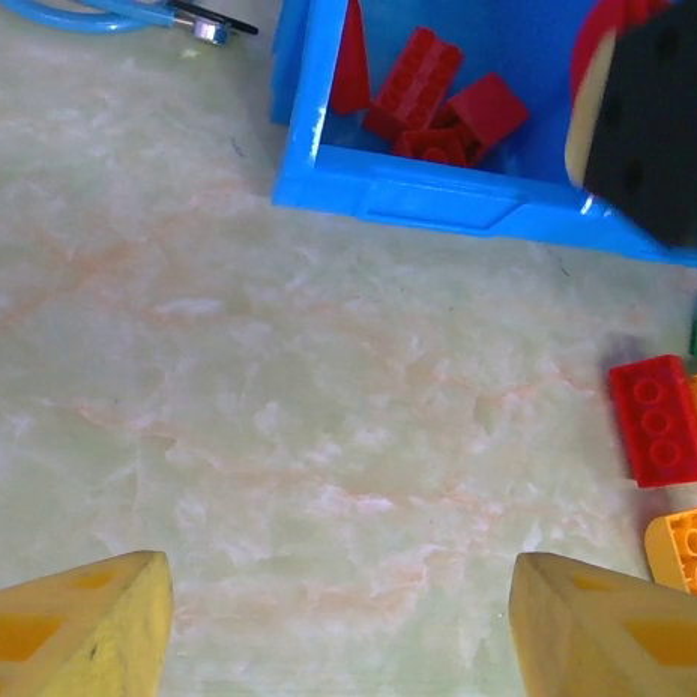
Suppose the red lego at (658, 421) gets bumped rightward in the photo. Does that move it toward the centre?
Answer: No
Reading the image from its top edge downward, does the orange lego at (685, 547) come before the red lego at (658, 421)?
Answer: No
In a y-up frame laid over the photo, is the y component of the offset vector from the orange lego at (685, 547) toward the red lego at (658, 421) positive or negative?
Answer: Positive
